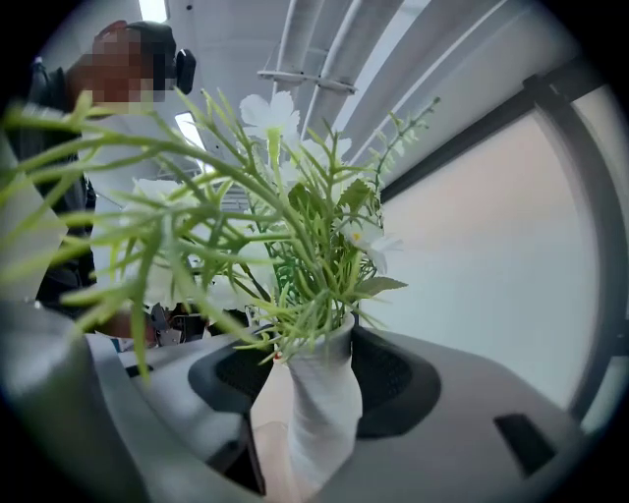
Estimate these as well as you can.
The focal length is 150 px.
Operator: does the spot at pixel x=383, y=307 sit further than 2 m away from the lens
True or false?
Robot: false
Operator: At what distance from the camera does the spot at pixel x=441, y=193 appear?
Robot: 0.608 m
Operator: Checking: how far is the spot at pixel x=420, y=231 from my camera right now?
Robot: 0.765 m
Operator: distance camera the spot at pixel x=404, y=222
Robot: 0.882 m
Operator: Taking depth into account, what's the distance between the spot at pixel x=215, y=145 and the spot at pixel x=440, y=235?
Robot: 2.957 m
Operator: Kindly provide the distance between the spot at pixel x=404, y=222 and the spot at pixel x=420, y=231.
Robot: 0.142 m
